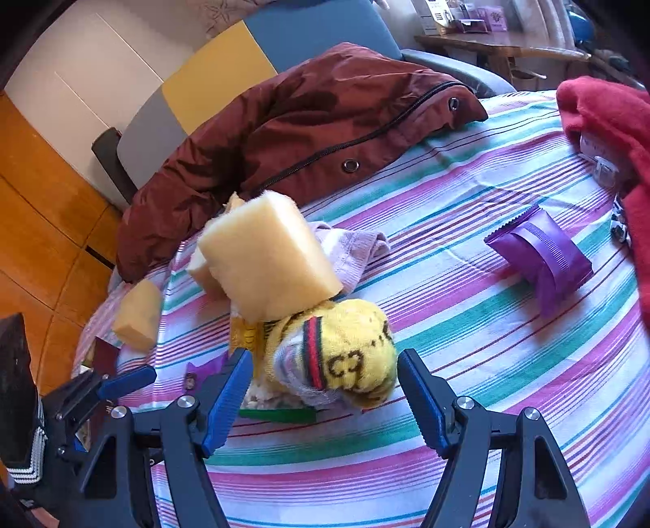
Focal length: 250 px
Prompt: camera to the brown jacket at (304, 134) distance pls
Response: 220 mm

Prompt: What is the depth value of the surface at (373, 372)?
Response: 102 mm

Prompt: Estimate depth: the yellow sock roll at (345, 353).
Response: 101 mm

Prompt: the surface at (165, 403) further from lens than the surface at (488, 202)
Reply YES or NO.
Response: YES

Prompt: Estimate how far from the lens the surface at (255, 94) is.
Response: 230 mm

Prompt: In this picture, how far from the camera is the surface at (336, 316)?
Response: 115 mm

